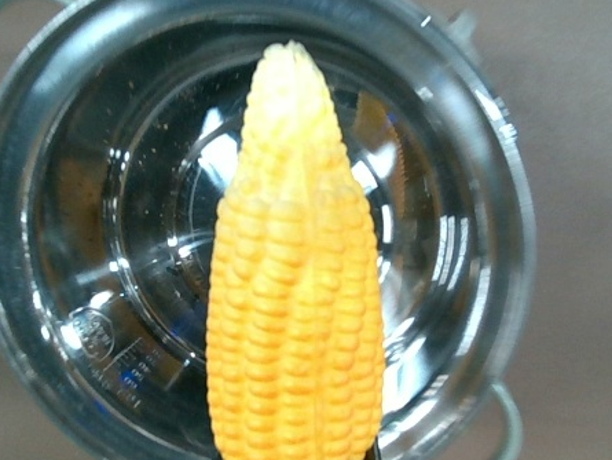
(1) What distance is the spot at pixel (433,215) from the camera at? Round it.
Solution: 24 cm
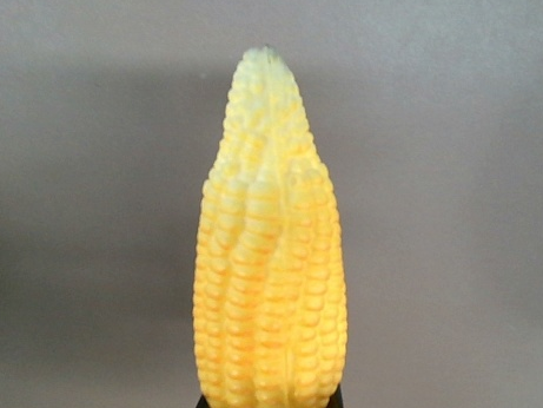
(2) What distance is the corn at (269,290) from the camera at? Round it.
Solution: 12 cm
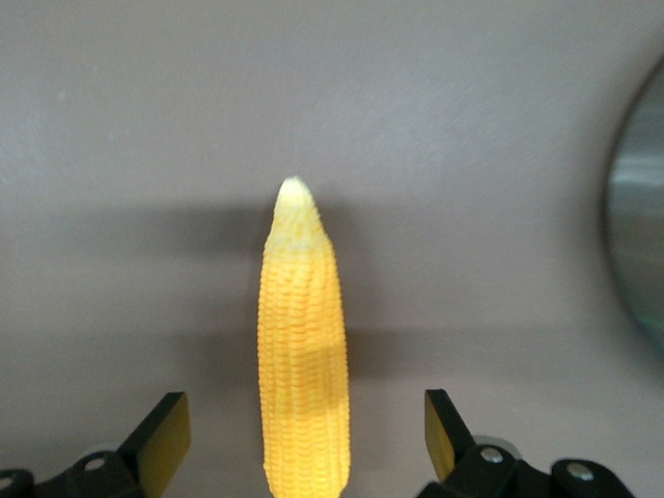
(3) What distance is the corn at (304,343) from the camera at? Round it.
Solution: 19 cm
